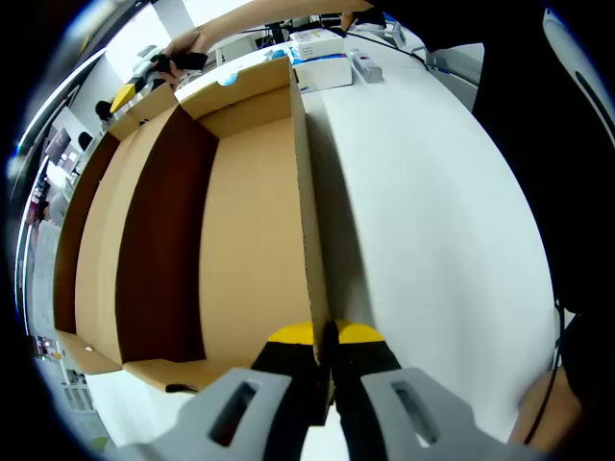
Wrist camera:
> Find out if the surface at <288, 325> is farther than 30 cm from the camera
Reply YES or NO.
NO.
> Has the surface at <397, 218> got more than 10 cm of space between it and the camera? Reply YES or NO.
YES.
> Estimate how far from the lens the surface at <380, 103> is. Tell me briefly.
It's 23.3 cm away.
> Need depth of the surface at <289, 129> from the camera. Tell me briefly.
Looks like 23.7 cm.
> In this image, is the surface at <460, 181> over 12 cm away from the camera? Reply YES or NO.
YES.
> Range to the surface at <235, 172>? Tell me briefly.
I'd say 22.3 cm.
